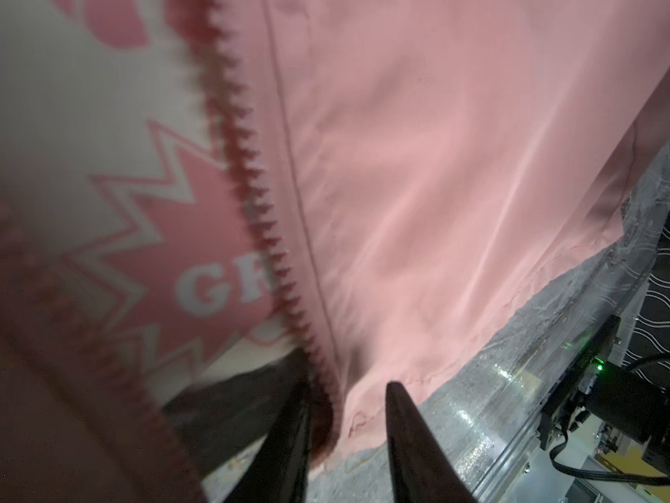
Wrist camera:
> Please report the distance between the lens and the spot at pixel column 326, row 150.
57 millimetres
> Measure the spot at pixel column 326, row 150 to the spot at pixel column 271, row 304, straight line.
37 millimetres
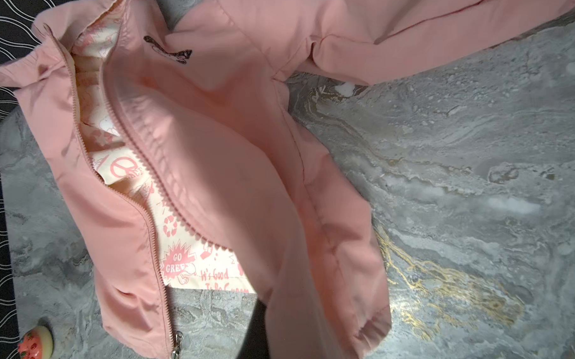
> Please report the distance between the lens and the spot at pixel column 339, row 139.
243 millimetres
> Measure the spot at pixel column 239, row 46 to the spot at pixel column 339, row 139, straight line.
145 millimetres
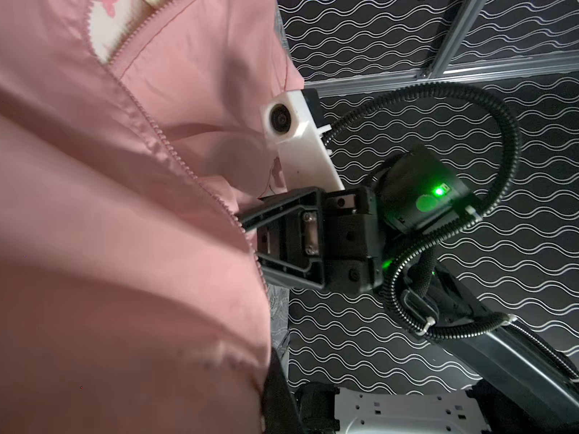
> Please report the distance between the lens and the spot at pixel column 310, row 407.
411 millimetres
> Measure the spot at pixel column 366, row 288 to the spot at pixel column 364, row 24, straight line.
670 millimetres
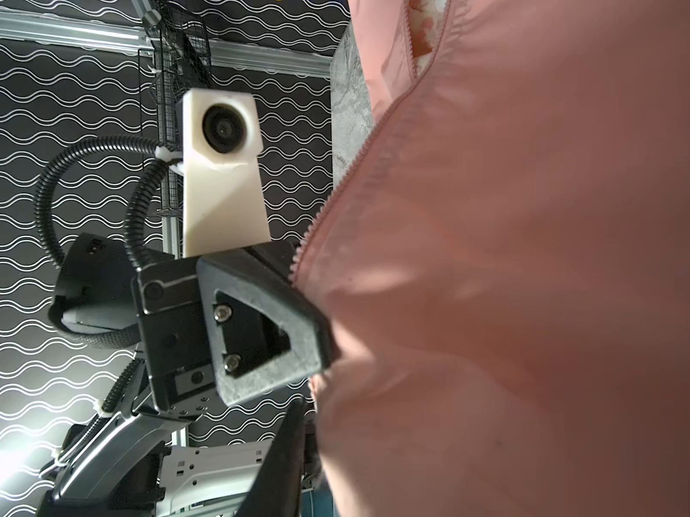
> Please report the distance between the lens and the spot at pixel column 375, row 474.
67 millimetres
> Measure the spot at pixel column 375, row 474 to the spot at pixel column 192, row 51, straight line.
745 millimetres
